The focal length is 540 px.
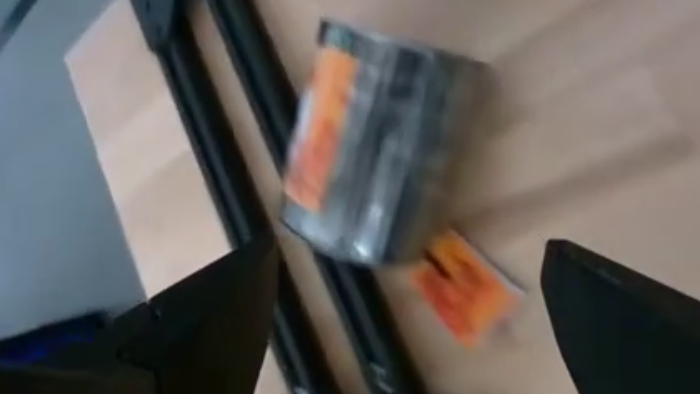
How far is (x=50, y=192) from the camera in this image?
215.3 centimetres

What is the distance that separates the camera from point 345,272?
0.296 m

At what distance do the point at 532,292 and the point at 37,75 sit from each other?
236.4cm

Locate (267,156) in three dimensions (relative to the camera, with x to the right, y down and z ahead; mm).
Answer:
(-51, -26, 336)

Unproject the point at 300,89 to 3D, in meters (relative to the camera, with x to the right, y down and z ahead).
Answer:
(-0.029, -0.064, 0.319)

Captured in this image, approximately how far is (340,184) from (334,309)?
12.7 cm

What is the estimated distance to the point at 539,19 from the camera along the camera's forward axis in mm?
241

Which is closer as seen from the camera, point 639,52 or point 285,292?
point 639,52

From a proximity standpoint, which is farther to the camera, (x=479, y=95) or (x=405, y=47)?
(x=479, y=95)

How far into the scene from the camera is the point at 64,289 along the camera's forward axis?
215.7 centimetres

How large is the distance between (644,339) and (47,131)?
2417 millimetres

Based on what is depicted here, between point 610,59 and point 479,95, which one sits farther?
point 479,95

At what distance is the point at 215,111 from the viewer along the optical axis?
0.349 metres

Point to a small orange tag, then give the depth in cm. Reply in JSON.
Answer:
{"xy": [462, 279], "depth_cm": 27.4}

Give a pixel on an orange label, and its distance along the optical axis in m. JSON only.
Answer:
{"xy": [322, 129], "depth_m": 0.213}

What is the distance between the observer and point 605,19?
8.88 inches

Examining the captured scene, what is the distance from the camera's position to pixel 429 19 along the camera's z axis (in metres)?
0.269

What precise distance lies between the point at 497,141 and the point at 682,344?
0.199 meters

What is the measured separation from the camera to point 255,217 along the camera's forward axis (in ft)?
1.103
